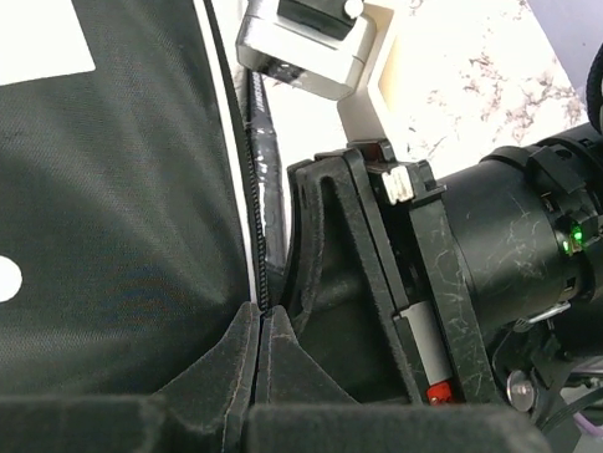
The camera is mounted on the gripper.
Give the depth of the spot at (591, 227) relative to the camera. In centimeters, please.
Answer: 14.7 cm
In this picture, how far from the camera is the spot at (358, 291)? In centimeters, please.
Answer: 14.7 cm
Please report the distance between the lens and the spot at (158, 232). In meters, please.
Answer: 0.148 m
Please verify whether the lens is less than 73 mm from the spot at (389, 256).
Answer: no
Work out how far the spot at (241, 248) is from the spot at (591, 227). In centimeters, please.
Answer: 10.5 cm
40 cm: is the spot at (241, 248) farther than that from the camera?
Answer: no
